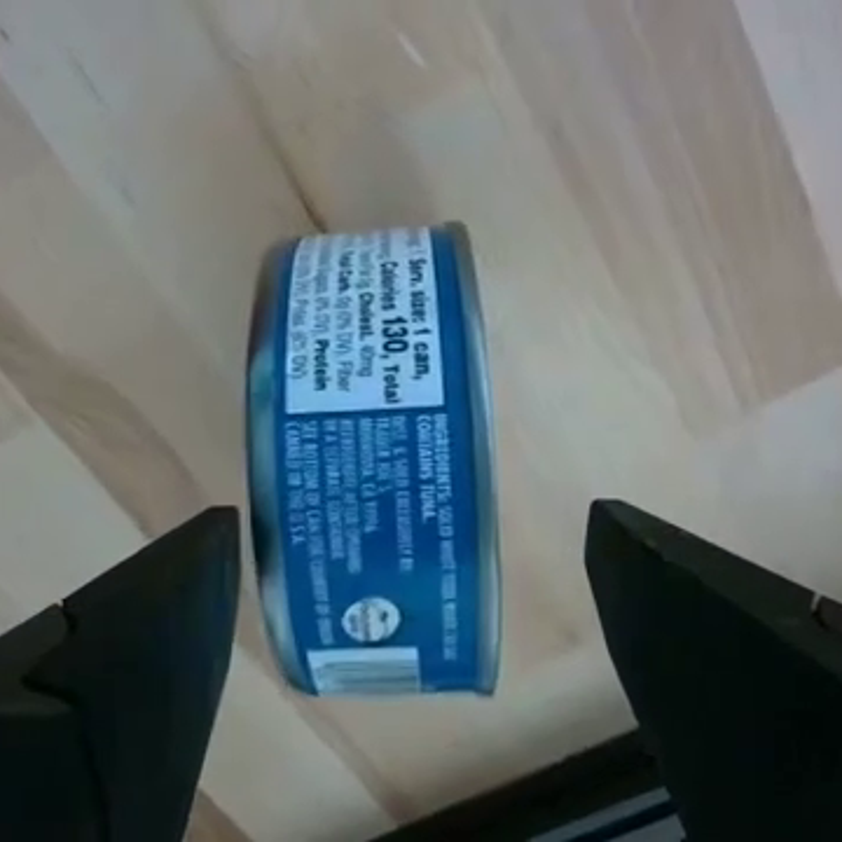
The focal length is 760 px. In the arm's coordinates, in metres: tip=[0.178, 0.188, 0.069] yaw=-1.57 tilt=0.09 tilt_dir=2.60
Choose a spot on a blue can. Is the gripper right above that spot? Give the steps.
Blue can: at (373, 457)
Spot straight below the gripper: (433, 546)
Offset right in the image ≈ -0.009 m
Offset up in the image ≈ 0.016 m
Image right, in the arm's axes = (cos(yaw), sin(yaw)) = (cos(-1.57), sin(-1.57)) = (0.001, -1.000)
Image up, in the arm's axes = (-sin(yaw), cos(yaw)) = (1.000, 0.001)
Move = offset right × image right + offset up × image up = -0.009 × (0.001, -1.000) + 0.016 × (1.000, 0.001) = (0.016, 0.009) m
Goal = tip + move = (0.178, 0.188) + (0.016, 0.009) = (0.194, 0.197) m
Distance to move = √(0.016² + 0.009²) = 0.018 m
Lined up (within 0.02 m)? 0.018 < 0.02, so yes
